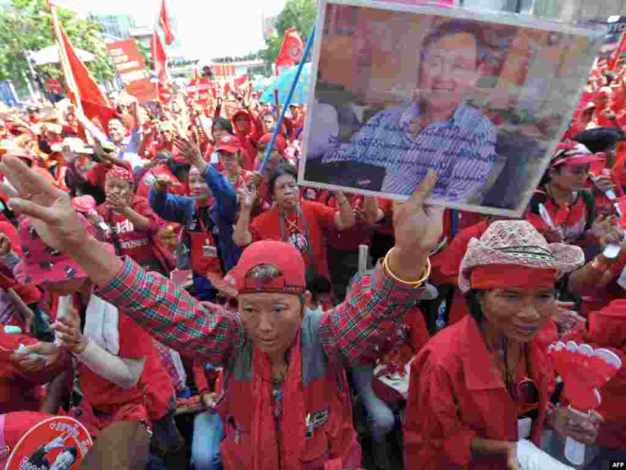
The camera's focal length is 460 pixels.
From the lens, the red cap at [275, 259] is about 1095 millimeters away.
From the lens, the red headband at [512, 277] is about 1080 millimeters away.
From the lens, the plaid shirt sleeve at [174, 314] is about 1070 millimeters away.
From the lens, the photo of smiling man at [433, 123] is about 909 millimeters away.
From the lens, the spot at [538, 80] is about 851 millimeters away.
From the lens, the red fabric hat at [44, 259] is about 1251 millimeters away.
